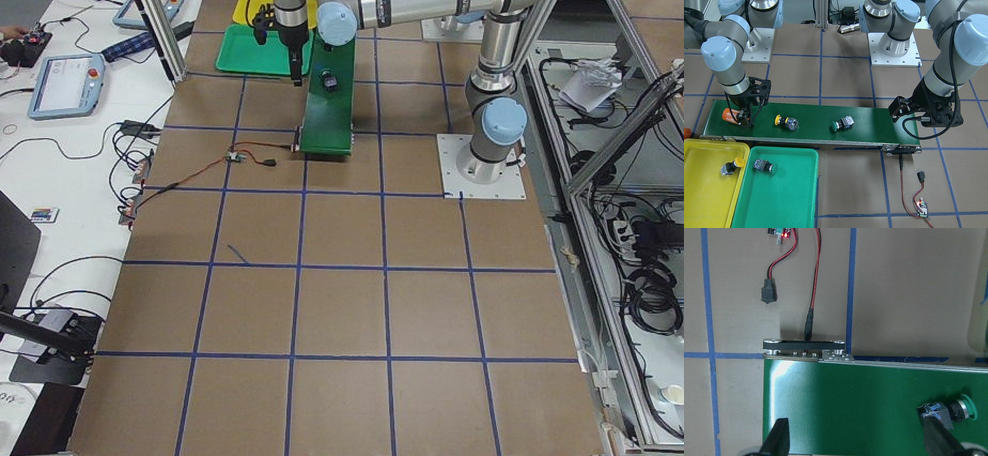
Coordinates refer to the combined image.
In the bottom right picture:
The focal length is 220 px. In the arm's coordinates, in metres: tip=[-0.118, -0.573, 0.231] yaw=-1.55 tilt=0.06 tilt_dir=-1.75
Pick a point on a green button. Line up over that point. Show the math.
Green button: at (950, 411)
Where the gripper would land: (839, 368)
Error right in the picture: about 0.163 m
Error up in the picture: about -0.069 m
Picture right, in the arm's axes = (cos(yaw), sin(yaw)) = (cos(-1.55), sin(-1.55)) = (0.021, -1.000)
Picture up, in the arm's axes = (-sin(yaw), cos(yaw)) = (1.000, 0.021)
Move = error right * picture right + error up * picture up = 0.163 * (0.021, -1.000) + (-0.069) * (1.000, 0.021) = (-0.066, -0.164) m
Goal = tip + move = (-0.118, -0.573) + (-0.066, -0.164) = (-0.184, -0.737) m
Distance to move = sqrt((-0.066)^2 + (-0.164)^2) = 0.177 m
Lined up before moving (within 0.02 m)? 0.177 >= 0.02, so no
